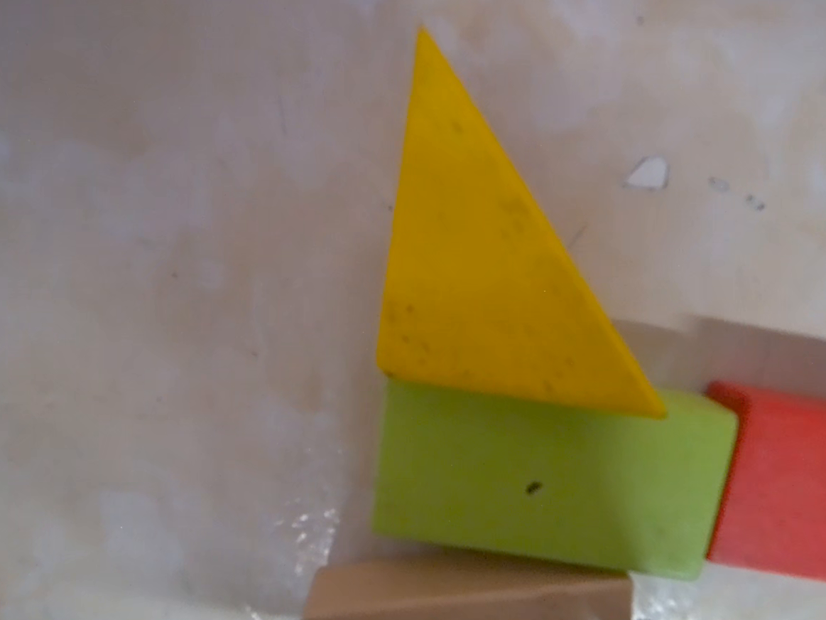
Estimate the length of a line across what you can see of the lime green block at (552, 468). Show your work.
True size ≈ 6.0 cm
Opposite edges: (381, 447), (722, 490)
Size in the image = √((722 − 381)² + (490 − 447)²) = 344 px
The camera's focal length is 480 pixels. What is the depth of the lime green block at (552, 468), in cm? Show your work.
Depth = focal length × true size / size in the image = 480 × 6.0 / 344 = 8.4 cm
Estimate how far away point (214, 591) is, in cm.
10.5
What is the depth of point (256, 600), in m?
0.105
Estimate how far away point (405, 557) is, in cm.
10.1
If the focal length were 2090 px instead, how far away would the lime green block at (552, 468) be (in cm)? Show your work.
Depth = focal length × true size / size in the image = 2090 × 6.0 / 344 = 36.5 cm
